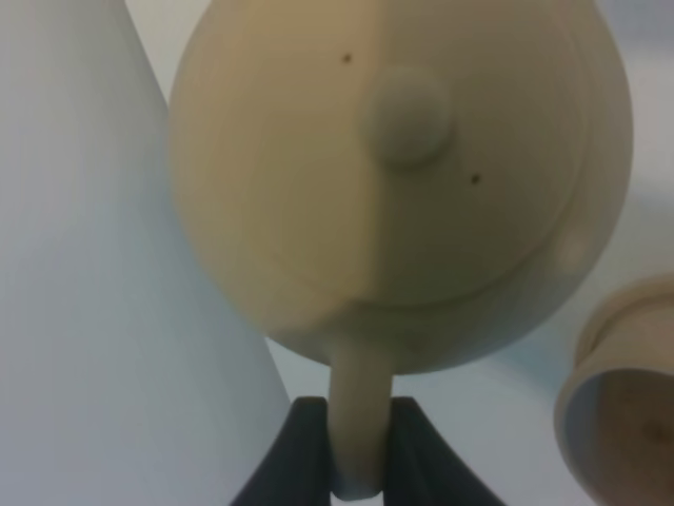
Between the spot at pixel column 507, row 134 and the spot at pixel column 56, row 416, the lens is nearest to the spot at pixel column 507, row 134.
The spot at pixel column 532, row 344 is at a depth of 0.24m.
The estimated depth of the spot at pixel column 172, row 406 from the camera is 0.34m.
